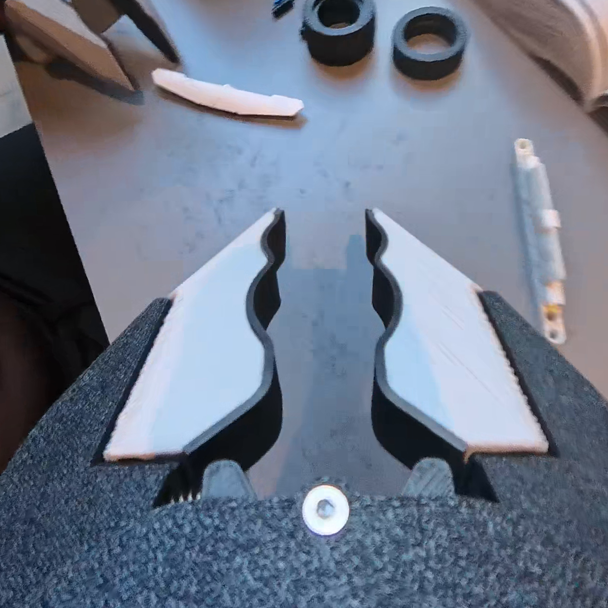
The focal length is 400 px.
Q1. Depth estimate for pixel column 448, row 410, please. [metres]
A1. Maybe 0.070 meters.

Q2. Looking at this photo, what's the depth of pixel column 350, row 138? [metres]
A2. 0.213 meters, roughly.

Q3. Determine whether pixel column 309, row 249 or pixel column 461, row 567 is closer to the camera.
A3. Pixel column 461, row 567 is the nearer one.

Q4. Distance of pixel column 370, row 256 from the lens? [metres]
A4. Estimated at 0.138 meters.

